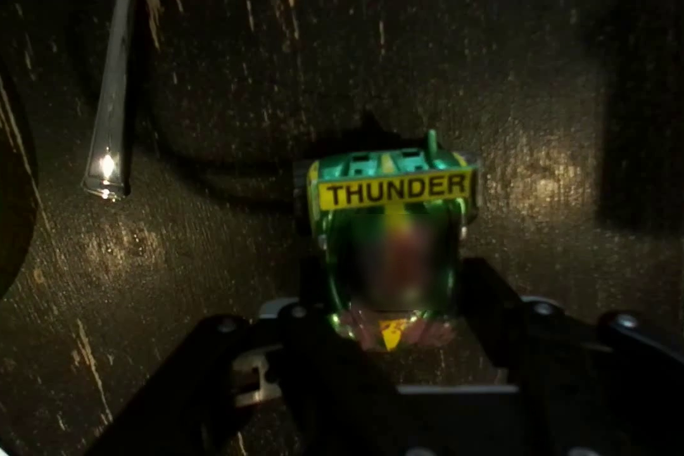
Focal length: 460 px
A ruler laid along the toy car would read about 70 millimetres.
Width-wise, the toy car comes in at 47 millimetres.
